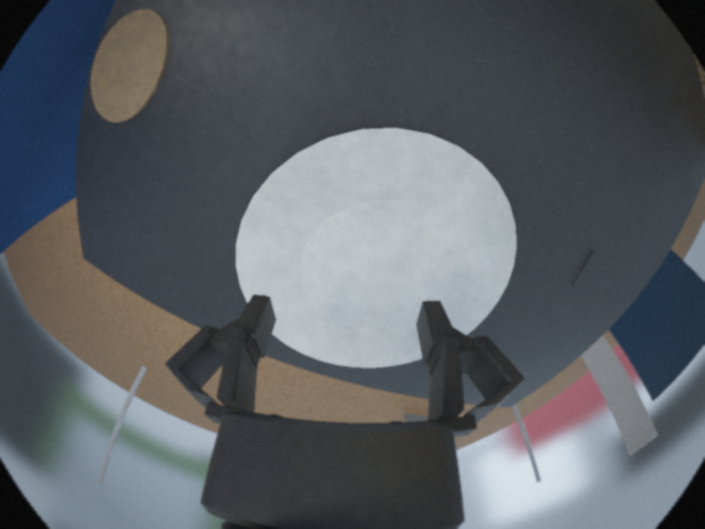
distance from the plate at pixel (376, 244) to the spot at (234, 148) is roughly 5.2 inches
As far as I can tell, the spot at (234, 148) is 6.0 inches from the camera.
From where the picture was taken, the spot at (174, 339) is about 60.5 inches away.
The depth of the spot at (517, 343) minus the depth of the plate at pixel (376, 244) comes out to 3.9 inches.
Looking through the camera, the spot at (372, 421) is about 91.9 inches away.
The spot at (173, 297) is at a depth of 9.1 inches.
Seen from the camera, the spot at (199, 228) lies at a depth of 7.4 inches.
The distance between the lens and the spot at (331, 389) is 73.2 inches.
